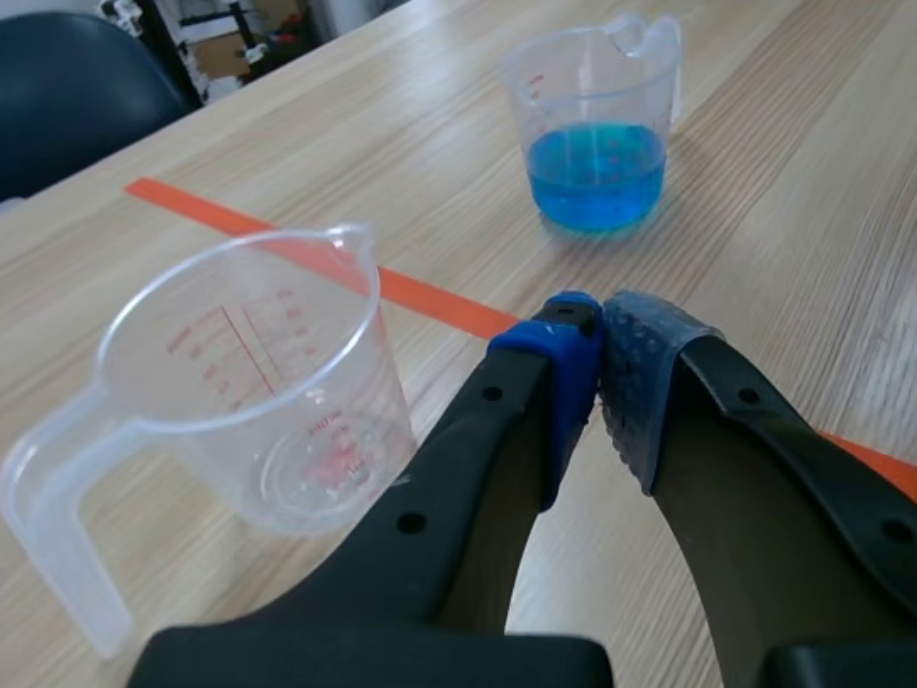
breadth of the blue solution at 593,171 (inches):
2.8
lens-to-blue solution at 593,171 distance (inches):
13.4
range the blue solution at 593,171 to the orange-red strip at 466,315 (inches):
3.8
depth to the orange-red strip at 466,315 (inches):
13.2
